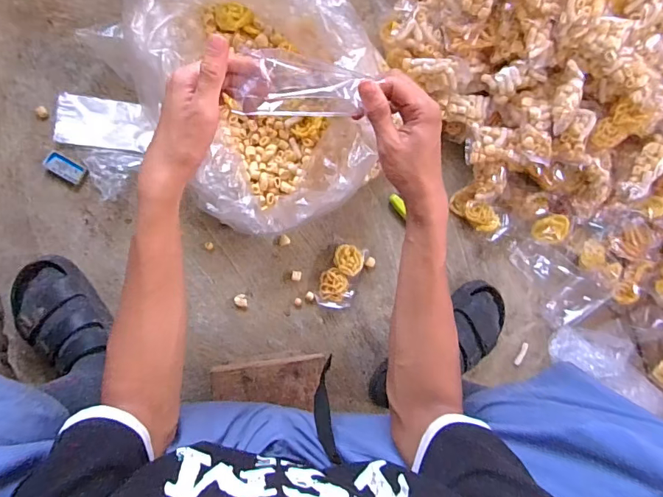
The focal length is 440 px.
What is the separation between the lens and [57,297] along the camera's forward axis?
605 millimetres

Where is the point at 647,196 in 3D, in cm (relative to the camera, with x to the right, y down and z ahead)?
(51.8, -8.6, 72.0)

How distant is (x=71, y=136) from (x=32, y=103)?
72 millimetres

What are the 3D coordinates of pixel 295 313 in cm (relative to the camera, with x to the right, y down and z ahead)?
(-5.9, 10.7, 72.4)

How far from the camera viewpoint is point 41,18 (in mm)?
649

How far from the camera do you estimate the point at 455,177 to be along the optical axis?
76.0 centimetres

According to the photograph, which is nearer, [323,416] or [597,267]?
[323,416]

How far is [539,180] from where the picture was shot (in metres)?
0.750

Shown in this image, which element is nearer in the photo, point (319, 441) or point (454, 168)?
point (319, 441)

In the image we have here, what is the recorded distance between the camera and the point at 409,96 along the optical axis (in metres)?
0.396

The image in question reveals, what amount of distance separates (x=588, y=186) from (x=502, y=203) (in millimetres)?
141

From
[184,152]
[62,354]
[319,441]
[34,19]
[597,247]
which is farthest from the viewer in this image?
[597,247]

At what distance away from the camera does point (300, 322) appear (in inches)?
28.52

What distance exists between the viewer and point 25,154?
0.652m

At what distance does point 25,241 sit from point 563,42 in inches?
33.51

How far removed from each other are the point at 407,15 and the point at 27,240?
667 millimetres

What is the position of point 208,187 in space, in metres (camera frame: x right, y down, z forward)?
(-0.176, -0.087, 0.626)

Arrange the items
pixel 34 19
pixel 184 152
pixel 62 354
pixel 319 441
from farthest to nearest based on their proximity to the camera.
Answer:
pixel 34 19
pixel 62 354
pixel 319 441
pixel 184 152

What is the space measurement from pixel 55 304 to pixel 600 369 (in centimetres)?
83.0

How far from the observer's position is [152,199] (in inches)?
14.99

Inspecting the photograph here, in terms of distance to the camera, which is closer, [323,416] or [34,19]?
[323,416]

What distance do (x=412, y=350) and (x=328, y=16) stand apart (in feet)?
1.439

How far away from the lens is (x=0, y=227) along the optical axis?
25.54 inches
